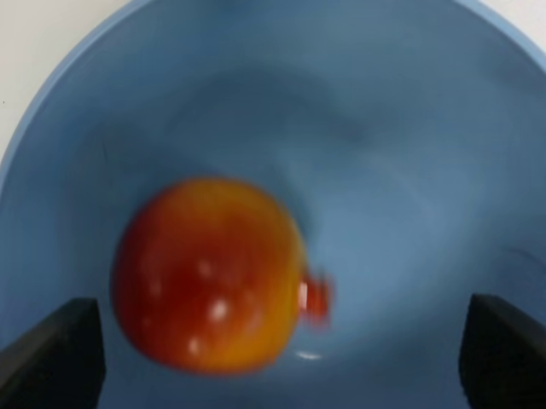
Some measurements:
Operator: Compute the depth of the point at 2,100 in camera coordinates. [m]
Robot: Roughly 0.267 m.
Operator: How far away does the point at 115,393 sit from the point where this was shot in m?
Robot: Roughly 0.216 m.
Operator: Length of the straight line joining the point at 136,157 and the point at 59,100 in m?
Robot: Roughly 0.042 m.
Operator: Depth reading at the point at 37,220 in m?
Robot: Roughly 0.199 m.
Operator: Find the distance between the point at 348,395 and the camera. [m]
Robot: Roughly 0.231 m.
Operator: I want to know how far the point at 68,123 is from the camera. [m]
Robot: Roughly 0.198 m.
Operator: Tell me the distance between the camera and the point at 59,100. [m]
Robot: Roughly 0.191 m.
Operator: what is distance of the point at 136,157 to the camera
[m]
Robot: Roughly 0.224 m.
